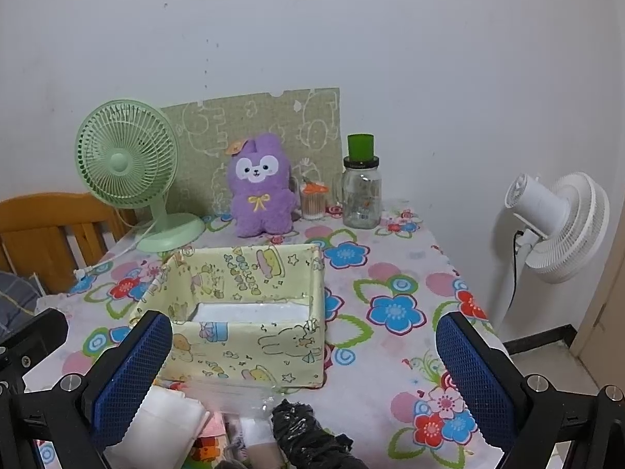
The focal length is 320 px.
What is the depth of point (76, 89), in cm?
63.7
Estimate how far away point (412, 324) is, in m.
0.385
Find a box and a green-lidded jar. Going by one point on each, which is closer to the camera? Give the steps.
Box: pixel (232, 334), depth ~ 27.2 cm
Green-lidded jar: pixel (361, 178), depth ~ 60.8 cm
Comparison: 27.2 < 60.8
Closer to the camera: box
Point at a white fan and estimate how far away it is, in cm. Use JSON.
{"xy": [565, 217], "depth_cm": 55.4}
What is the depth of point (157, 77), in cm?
64.5
